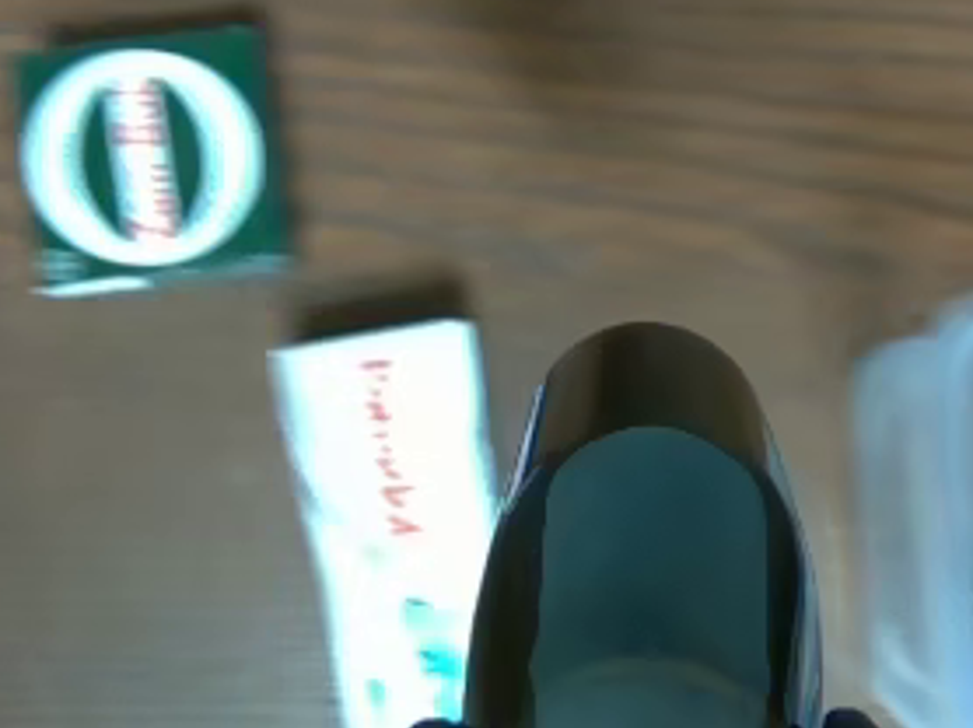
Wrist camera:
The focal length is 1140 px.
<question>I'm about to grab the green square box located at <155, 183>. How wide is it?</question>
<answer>6 centimeters.</answer>
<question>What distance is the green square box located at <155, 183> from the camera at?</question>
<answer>29 centimeters.</answer>
